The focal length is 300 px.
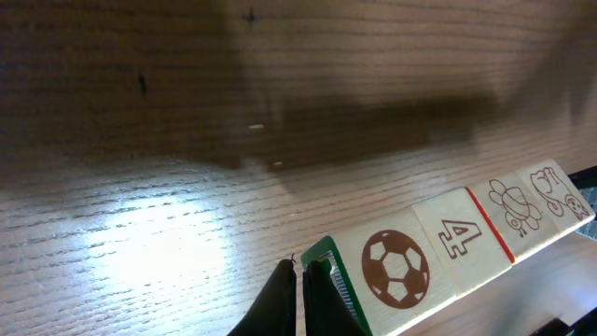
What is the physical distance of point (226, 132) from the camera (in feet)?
0.346

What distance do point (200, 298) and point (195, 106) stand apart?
0.266ft

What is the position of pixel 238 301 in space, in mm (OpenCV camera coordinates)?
(-29, 61, 138)

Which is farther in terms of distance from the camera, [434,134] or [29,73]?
[434,134]

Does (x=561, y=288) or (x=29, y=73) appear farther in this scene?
(x=561, y=288)

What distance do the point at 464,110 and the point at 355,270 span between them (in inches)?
4.70

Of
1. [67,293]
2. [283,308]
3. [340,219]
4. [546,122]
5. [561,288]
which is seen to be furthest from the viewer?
[561,288]

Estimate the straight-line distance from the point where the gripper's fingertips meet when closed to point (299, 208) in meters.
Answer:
0.042

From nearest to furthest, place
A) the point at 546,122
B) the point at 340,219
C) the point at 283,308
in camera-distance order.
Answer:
1. the point at 283,308
2. the point at 340,219
3. the point at 546,122

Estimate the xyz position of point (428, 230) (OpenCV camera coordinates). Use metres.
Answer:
(0.041, 0.020, 0.098)

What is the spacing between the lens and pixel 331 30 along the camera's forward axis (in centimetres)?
10.9

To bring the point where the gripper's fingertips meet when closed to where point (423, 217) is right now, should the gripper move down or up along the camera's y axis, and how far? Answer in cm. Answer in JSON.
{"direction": "up", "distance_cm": 1.7}

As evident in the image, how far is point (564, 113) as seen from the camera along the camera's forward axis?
0.694 feet

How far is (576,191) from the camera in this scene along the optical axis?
0.428ft

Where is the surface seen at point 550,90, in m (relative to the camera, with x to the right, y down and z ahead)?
(0.160, -0.050, 0.191)

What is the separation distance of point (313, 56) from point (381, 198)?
0.082 metres

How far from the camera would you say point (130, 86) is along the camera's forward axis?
0.285 ft

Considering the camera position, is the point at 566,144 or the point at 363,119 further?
the point at 566,144

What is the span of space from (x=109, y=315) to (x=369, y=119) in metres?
0.128

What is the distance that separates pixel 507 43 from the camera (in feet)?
0.510

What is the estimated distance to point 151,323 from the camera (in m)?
0.121

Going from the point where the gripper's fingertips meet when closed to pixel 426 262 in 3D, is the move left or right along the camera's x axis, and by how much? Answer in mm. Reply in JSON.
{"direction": "right", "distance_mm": 39}

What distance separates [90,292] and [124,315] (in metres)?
0.017

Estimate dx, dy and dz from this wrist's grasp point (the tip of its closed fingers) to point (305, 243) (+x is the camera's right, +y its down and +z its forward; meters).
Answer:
(0.003, 0.002, 0.048)

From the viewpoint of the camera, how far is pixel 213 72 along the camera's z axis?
9.6cm

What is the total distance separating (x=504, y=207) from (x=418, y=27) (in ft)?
0.261

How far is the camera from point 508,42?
15.6 centimetres
